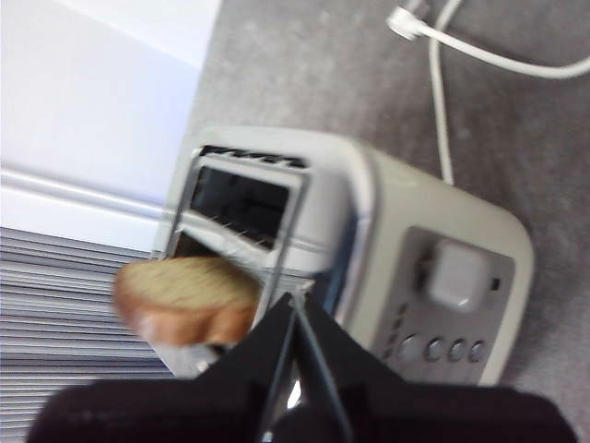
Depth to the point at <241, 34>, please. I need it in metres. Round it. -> That's 0.78 m.
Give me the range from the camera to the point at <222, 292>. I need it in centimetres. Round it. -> Around 24 cm.
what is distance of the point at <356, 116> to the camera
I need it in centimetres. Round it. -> Close to 47 cm.
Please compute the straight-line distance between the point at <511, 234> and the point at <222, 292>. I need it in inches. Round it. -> It's about 7 in.
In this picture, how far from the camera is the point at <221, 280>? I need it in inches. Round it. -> That's 10 in.
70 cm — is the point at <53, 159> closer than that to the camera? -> No.
